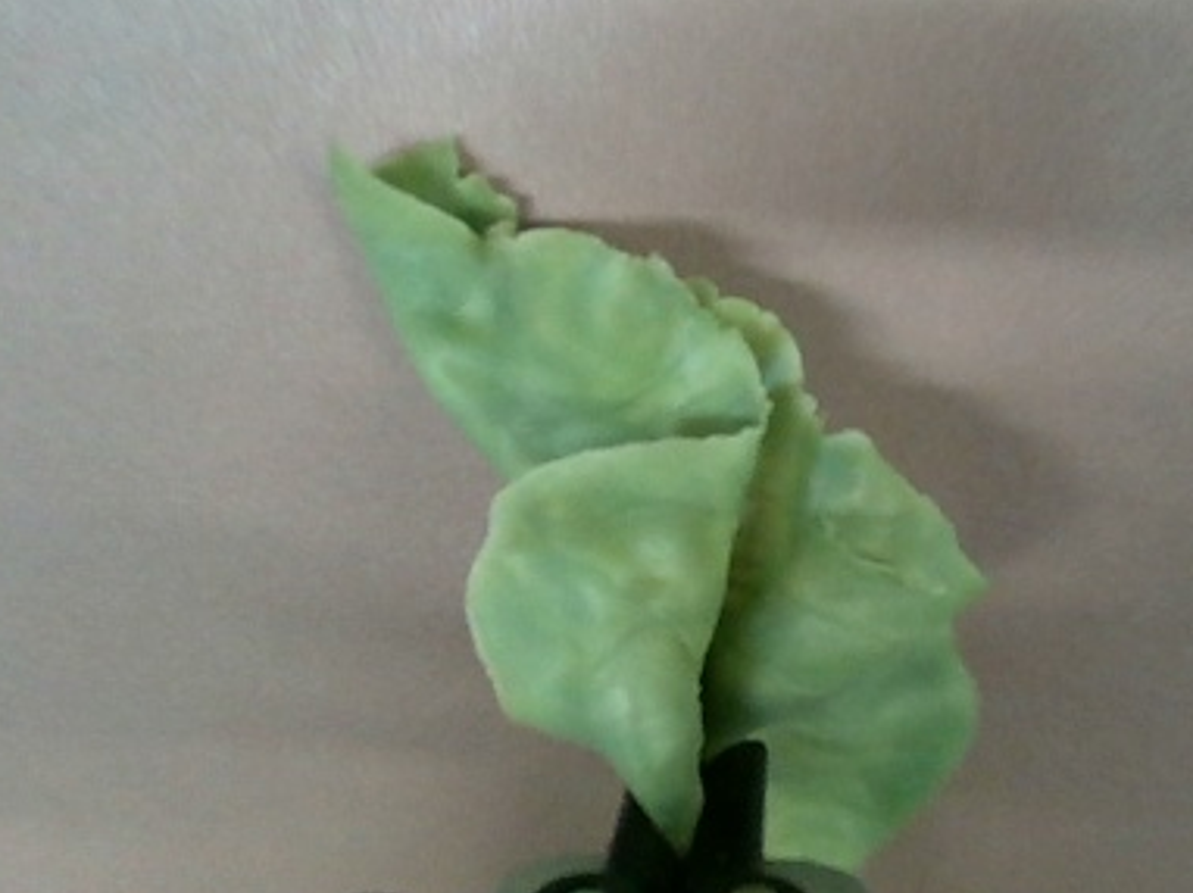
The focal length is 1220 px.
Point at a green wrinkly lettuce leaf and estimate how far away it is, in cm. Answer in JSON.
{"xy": [707, 572], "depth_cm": 13.9}
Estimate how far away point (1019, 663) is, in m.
0.18
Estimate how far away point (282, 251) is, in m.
0.17
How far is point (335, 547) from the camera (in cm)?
18.2
